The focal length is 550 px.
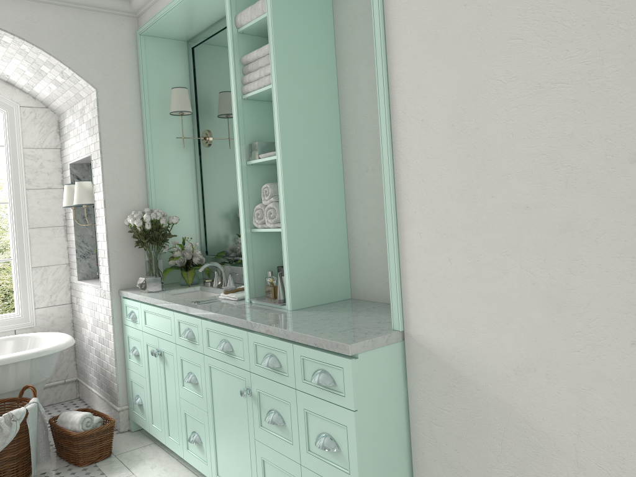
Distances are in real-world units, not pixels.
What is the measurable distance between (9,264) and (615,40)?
10120 millimetres

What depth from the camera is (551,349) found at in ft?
6.08

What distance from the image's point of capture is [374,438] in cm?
228

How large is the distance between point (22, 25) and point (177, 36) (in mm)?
1168

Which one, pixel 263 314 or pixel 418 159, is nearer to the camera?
pixel 418 159

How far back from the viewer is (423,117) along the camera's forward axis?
7.33 feet

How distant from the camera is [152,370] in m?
3.97

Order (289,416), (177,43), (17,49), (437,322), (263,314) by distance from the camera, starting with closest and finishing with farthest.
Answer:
(437,322)
(289,416)
(263,314)
(17,49)
(177,43)

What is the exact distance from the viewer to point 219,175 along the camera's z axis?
4.49 m

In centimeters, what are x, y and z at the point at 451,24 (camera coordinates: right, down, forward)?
(51, -73, 209)

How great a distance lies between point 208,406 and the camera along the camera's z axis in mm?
3263

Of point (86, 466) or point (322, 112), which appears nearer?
point (322, 112)

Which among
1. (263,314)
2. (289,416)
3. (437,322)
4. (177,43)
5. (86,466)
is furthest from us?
(177,43)

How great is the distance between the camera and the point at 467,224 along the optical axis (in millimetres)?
2091

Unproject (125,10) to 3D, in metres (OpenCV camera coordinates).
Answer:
(-1.57, -1.66, 4.47)

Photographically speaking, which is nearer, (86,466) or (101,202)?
(86,466)

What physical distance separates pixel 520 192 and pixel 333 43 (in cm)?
176

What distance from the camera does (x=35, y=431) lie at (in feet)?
12.3

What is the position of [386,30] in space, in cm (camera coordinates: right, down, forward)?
(29, -79, 236)

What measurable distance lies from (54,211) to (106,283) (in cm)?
130

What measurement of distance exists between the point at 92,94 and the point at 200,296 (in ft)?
6.05

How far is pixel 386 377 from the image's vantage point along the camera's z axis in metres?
2.33

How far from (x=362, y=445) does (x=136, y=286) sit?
100 inches
